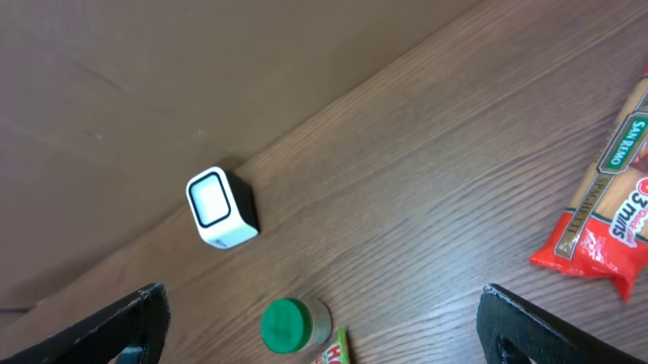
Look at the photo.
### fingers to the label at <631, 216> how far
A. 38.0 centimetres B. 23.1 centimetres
A.

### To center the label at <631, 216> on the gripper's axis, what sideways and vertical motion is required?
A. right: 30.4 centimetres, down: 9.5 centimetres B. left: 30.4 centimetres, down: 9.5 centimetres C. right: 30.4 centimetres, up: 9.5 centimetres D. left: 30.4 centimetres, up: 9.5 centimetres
A.

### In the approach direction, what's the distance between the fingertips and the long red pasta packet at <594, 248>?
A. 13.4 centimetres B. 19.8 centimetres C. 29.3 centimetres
B.

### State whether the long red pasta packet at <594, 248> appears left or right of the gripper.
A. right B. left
A.

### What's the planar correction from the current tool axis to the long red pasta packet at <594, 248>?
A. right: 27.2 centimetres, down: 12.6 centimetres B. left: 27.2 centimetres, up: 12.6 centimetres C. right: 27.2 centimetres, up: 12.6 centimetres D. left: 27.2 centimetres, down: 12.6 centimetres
A.

